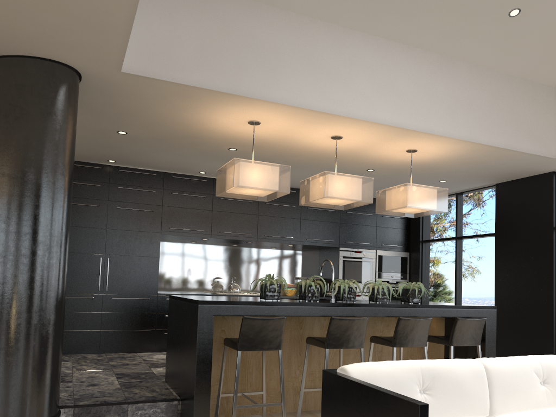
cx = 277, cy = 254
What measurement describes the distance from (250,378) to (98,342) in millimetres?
2789

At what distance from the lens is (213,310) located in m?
3.72

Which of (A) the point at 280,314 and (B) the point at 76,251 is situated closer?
(A) the point at 280,314

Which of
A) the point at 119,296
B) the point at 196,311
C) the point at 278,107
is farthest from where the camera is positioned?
the point at 119,296

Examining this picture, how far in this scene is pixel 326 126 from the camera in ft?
15.1

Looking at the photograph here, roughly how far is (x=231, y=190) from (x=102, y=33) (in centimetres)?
180

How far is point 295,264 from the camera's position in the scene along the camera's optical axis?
8.23 meters

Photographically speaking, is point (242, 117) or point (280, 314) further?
point (242, 117)

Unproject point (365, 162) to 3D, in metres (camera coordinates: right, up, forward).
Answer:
(1.07, 1.12, 5.86)

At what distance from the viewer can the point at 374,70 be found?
4.45 meters

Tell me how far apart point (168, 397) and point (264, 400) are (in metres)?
0.83

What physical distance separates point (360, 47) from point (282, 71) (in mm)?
865

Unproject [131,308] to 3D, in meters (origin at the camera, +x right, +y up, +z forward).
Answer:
(-1.97, -0.72, 6.46)

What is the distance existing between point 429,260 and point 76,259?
18.0ft

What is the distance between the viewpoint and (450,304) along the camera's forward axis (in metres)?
4.81

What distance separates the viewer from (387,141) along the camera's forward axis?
4.98 metres

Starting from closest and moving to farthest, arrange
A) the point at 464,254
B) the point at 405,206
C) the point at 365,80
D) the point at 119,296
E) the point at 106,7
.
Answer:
the point at 106,7 → the point at 365,80 → the point at 405,206 → the point at 119,296 → the point at 464,254

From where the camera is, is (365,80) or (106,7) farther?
(365,80)

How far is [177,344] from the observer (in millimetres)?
4269

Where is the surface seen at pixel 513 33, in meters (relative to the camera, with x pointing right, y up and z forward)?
(2.25, 2.11, 4.58)

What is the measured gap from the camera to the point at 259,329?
3.77 meters

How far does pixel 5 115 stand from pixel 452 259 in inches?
252

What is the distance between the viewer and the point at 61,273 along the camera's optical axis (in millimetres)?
3436
